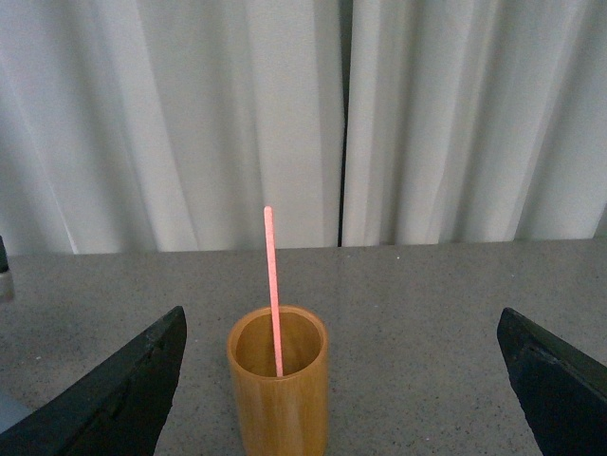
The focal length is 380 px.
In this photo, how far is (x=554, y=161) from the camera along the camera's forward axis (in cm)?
63.0

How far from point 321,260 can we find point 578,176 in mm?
451

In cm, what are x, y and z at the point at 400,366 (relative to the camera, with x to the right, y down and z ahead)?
(11.1, 15.3, 43.3)

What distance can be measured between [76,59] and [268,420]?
0.536 metres

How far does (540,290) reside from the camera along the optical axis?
21.77 inches

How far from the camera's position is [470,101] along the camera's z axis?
0.562 metres

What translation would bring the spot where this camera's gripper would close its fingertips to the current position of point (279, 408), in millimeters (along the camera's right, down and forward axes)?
(-26, 107, 178)

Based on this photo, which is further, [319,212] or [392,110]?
[319,212]

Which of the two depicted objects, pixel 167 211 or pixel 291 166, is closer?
pixel 291 166

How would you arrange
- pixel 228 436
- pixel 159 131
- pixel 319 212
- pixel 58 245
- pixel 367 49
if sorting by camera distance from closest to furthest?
1. pixel 228 436
2. pixel 367 49
3. pixel 159 131
4. pixel 319 212
5. pixel 58 245

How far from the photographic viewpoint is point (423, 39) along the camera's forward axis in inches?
20.50

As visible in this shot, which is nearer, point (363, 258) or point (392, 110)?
point (392, 110)

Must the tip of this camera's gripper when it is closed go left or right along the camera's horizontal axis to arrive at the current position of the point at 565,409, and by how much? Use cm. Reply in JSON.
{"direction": "right", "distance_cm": 4.6}

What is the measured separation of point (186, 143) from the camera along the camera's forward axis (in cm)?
56.8

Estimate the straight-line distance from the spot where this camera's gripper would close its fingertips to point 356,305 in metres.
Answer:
0.440

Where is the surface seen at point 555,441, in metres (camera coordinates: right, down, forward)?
(0.054, 0.045, 0.080)

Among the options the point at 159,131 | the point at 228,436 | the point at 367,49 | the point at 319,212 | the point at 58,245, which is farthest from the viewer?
the point at 58,245

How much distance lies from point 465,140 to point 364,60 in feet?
0.710

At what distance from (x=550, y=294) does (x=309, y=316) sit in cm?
41.8

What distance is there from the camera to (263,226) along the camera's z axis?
0.676 m

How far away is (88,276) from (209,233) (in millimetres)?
202

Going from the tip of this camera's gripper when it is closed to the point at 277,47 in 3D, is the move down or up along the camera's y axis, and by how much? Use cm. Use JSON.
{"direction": "up", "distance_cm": 26.8}

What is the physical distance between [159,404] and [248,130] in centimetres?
54.5

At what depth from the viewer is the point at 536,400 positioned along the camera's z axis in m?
0.085

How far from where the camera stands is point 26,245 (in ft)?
2.230

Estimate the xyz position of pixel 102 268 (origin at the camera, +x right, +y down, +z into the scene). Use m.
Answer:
(-0.335, 0.059, 0.624)

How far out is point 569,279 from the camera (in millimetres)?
572
